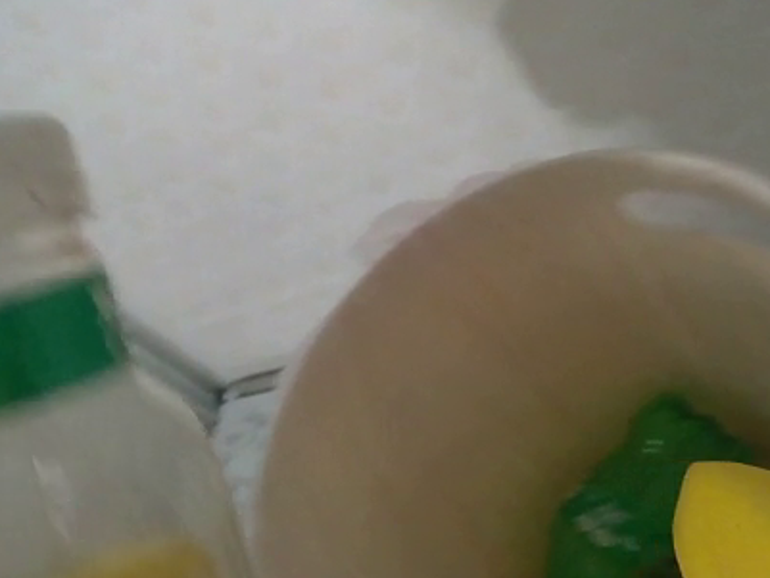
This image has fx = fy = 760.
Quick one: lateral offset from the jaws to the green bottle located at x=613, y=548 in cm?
15.7 right
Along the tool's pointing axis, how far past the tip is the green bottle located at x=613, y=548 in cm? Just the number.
22.7
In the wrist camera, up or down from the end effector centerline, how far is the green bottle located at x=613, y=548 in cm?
26.7 down
